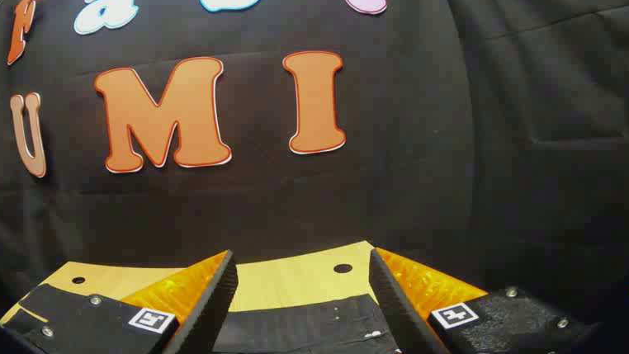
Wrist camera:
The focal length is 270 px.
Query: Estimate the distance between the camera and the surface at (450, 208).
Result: That's 788 mm.
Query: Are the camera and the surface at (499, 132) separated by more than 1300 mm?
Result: No.
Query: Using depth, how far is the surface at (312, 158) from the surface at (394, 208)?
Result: My estimate is 335 mm.
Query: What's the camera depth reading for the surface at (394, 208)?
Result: It's about 808 mm away.
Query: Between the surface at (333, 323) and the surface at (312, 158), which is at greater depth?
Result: The surface at (312, 158), by depth.
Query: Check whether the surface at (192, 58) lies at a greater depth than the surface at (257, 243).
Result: No.
